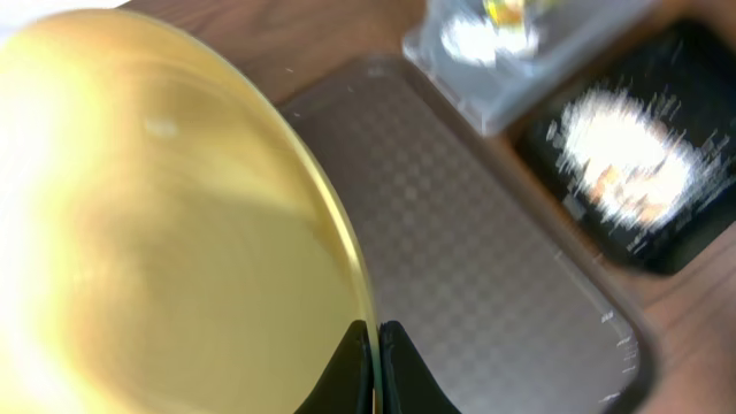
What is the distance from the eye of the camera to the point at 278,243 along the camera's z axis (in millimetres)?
152

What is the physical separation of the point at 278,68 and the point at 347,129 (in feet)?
0.328

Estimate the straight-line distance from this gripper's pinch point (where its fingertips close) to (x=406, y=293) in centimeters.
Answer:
24.8

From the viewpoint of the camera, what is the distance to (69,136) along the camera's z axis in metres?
0.166

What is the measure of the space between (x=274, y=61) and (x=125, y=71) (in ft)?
0.838

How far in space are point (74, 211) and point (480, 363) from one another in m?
0.312

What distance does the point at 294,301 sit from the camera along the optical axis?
0.491 feet

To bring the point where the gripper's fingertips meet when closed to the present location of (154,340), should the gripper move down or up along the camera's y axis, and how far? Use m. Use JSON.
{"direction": "down", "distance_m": 0.029}

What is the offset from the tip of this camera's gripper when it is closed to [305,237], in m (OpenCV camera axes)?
(-0.025, -0.022, 0.052)

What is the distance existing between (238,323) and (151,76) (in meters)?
0.110

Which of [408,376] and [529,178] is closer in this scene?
[408,376]

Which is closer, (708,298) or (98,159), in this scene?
(98,159)

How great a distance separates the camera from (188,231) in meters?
0.169

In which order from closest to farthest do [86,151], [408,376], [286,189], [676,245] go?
[408,376], [286,189], [86,151], [676,245]

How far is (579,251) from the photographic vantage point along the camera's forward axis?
35.9 centimetres

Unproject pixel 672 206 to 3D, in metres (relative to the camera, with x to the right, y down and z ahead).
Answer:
(0.306, -0.001, 0.376)

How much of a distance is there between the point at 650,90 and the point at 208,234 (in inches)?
18.84

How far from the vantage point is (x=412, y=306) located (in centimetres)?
33.5

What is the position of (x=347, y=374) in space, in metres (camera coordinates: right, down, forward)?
(-0.004, 0.029, 0.065)

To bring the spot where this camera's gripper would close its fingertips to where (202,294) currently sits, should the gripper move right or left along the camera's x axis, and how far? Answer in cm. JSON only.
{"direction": "left", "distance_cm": 7.5}

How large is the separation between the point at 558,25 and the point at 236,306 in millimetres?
444

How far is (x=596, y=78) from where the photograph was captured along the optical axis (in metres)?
0.410

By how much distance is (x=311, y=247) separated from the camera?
0.478ft

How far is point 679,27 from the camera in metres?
0.431

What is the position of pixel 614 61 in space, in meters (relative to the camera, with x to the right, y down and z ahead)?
(0.276, -0.165, 0.418)

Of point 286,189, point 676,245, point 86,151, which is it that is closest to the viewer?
point 286,189

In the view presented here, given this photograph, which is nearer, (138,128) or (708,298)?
(138,128)
